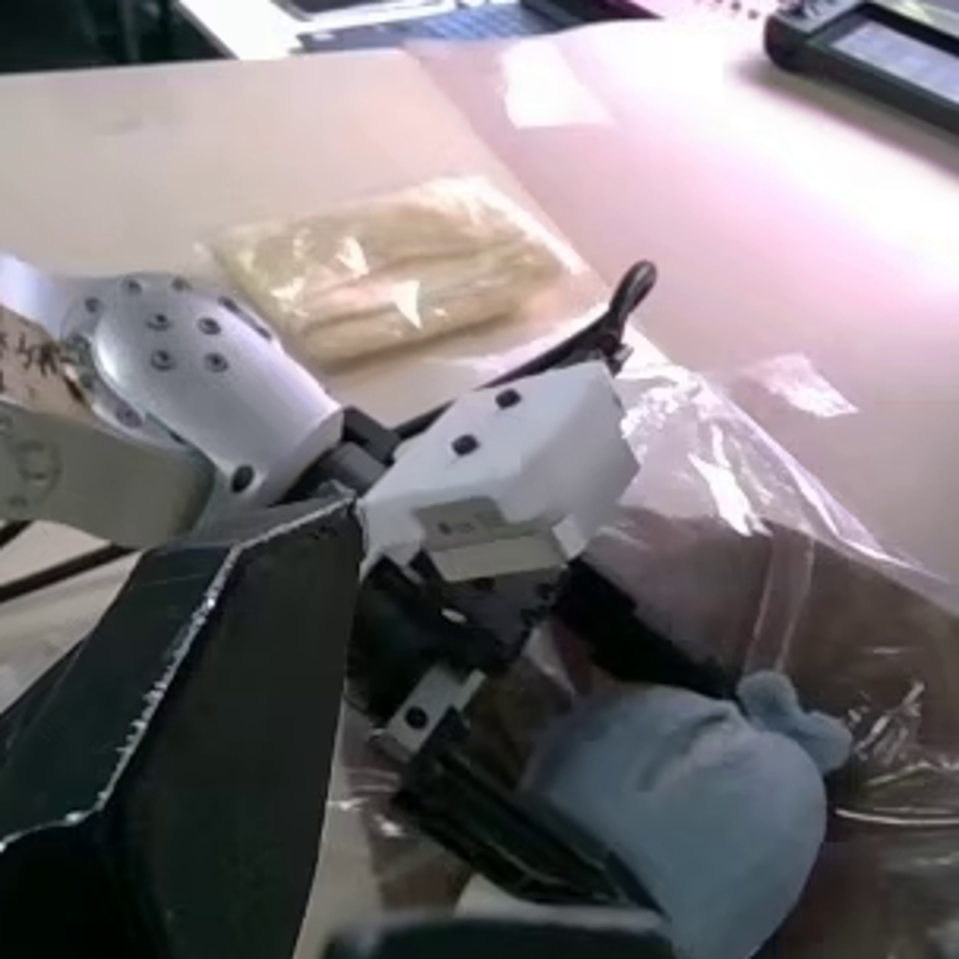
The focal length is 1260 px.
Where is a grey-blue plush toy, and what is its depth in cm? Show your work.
Pixel: (705, 790)
Edge pixels: (622, 692), (803, 886)
Span in pixels = √((803 - 622)² + (886 - 692)²) = 265 px
Physical span ≈ 6.2 cm
Distance = focal length × physical span / span in pixels = 1260 × 6.2 / 265 = 29.5 cm
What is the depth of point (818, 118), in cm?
72.5
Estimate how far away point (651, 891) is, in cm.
26.8
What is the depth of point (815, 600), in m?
0.365
